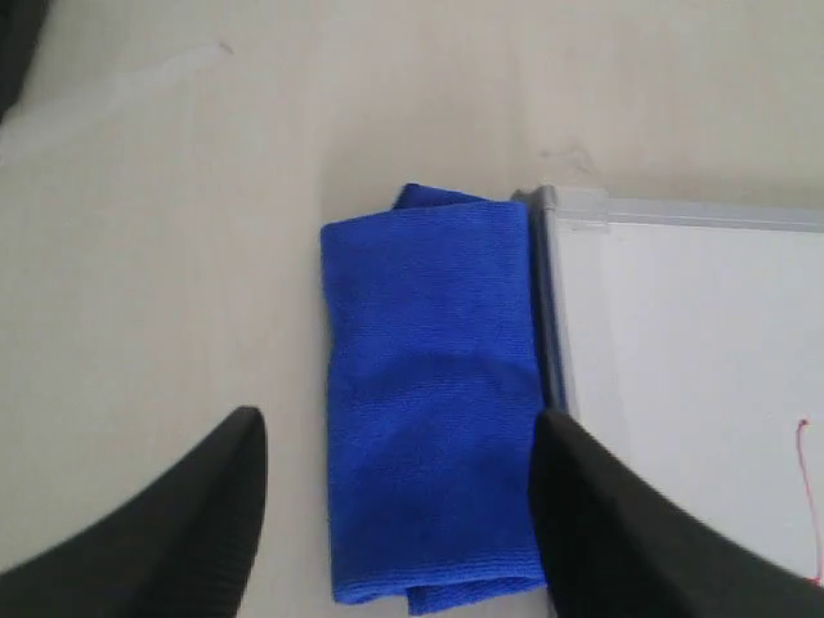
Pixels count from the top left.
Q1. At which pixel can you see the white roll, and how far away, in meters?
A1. I can't spot any white roll.

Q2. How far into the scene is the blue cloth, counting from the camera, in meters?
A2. About 0.246 metres.

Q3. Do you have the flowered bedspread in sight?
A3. No

